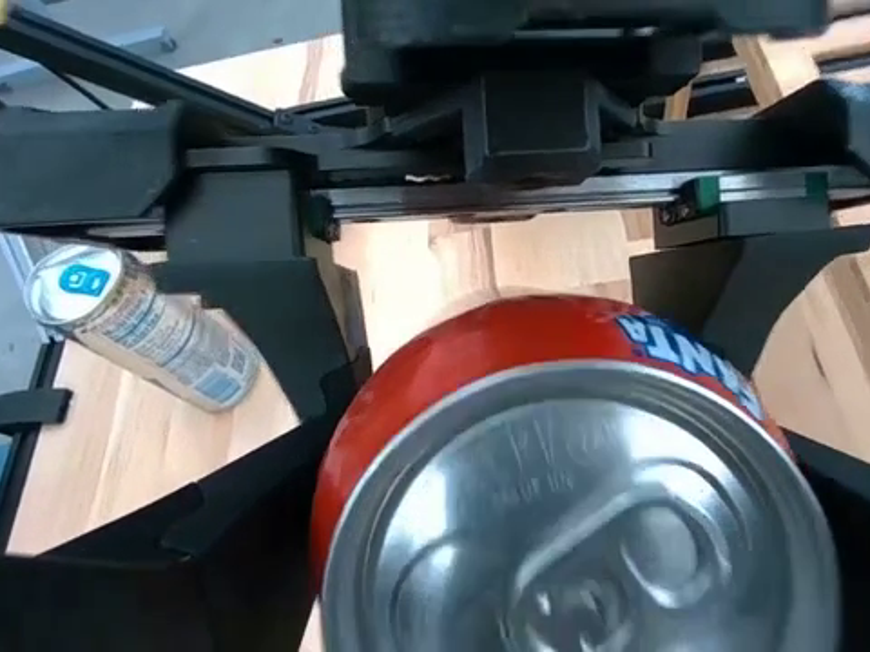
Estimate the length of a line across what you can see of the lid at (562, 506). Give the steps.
True span ≈ 5.3 cm
Endpoints: (347, 506), (818, 506)
Span in pixels = 818 - 347 = 471 px
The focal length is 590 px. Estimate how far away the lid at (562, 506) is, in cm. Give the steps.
Depth = focal length · true span / span in pixels = 590 · 5.3 / 471 = 6.6 cm
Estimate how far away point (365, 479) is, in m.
0.065
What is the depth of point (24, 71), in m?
2.023
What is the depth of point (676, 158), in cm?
11.0
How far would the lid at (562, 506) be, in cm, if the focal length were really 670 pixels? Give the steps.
Depth = focal length · true span / span in pixels = 670 · 5.3 / 471 = 7.5 cm
